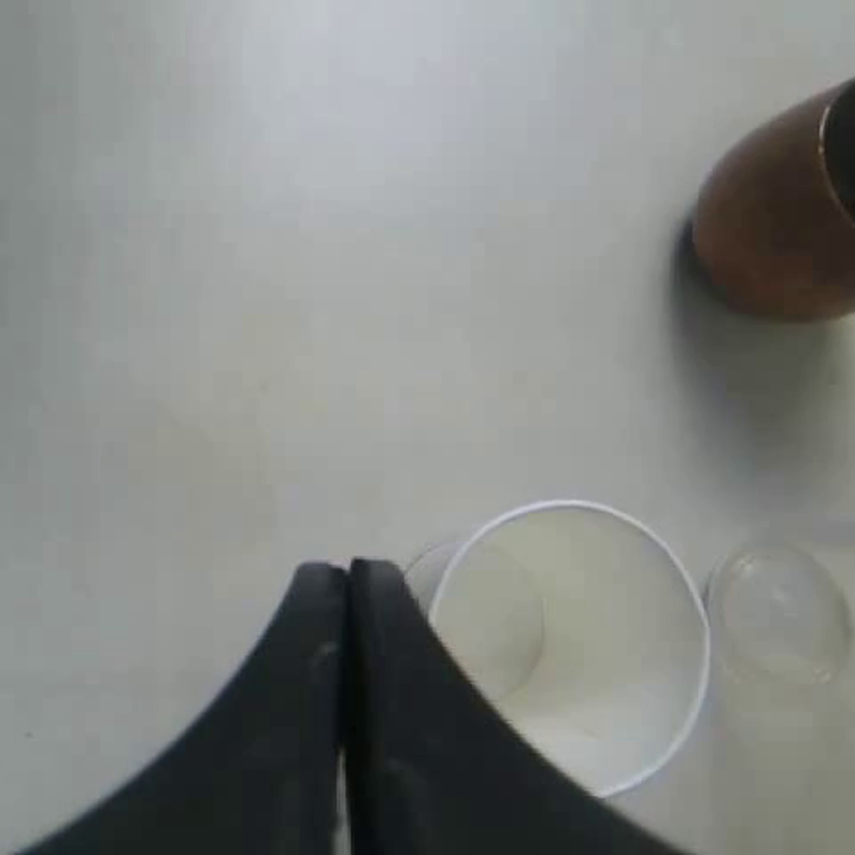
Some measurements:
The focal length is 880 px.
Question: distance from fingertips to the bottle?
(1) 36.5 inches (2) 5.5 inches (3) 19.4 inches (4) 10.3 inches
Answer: (4) 10.3 inches

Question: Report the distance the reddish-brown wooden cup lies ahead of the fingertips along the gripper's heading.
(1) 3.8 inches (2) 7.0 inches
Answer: (2) 7.0 inches

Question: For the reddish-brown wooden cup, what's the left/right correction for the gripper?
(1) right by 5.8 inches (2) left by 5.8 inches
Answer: (1) right by 5.8 inches

